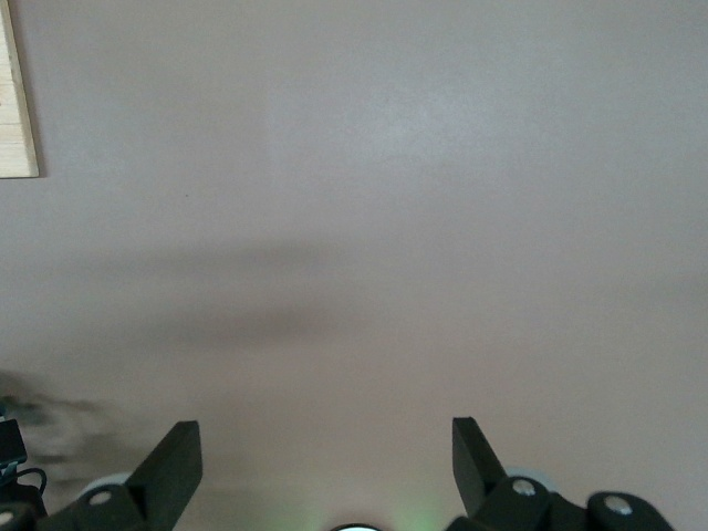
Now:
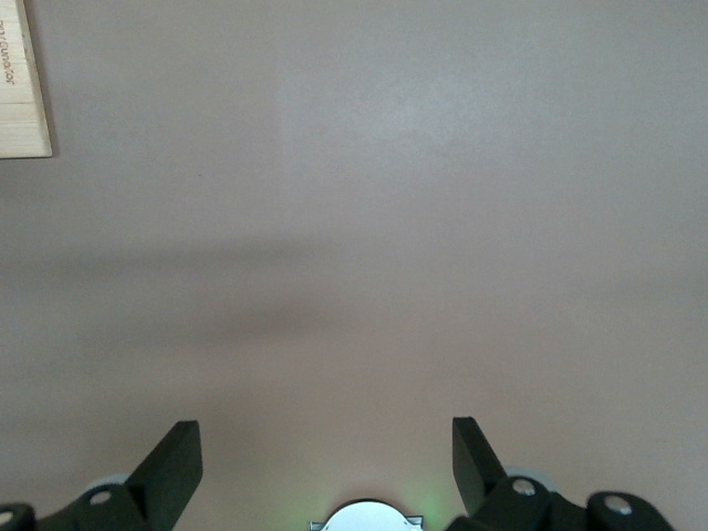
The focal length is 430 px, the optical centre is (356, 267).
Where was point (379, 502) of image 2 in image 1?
[371, 528]
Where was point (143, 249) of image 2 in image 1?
[130, 269]
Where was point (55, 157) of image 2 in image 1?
[42, 177]
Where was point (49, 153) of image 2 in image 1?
[35, 173]
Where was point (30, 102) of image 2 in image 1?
[16, 123]
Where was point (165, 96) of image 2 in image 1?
[152, 117]
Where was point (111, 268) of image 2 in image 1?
[98, 288]
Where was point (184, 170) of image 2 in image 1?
[171, 191]
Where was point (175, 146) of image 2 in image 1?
[162, 166]
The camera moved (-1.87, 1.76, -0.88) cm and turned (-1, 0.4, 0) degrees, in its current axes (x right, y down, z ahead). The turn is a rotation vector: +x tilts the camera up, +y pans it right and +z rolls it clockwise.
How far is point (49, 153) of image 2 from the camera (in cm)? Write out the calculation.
Same point in image 1: (35, 173)
Lens distortion: small
With the camera's turn undone = (35, 173) rotated by (1, -0.4, 0) degrees = (29, 165)
Shift in x = 29 − 49 = -20 px
Pixels from centre = 29 − 356 = -327 px
Depth = (focal length × move right − pixels from centre × move ahead) / shift = (430 × (-1.87) − (-327) × (-0.88)) / (-20) = (-804.1 − 287.76) / (-20) = -1091.86 / (-20) = 54.6 cm
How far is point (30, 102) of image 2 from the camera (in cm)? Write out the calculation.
Same point in image 1: (16, 123)
Lens distortion: small
With the camera's turn undone = (16, 123) rotated by (1, -0.4, 0) degrees = (9, 114)
Shift in x = 9 − 30 = -21 px
Pixels from centre = 9 − 356 = -347 px
Depth = (focal length × move right − pixels from centre × move ahead) / shift = (430 × (-1.87) − (-347) × (-0.88)) / (-21) = (-804.1 − 305.36) / (-21) = -1109.46 / (-21) = 52.8 cm
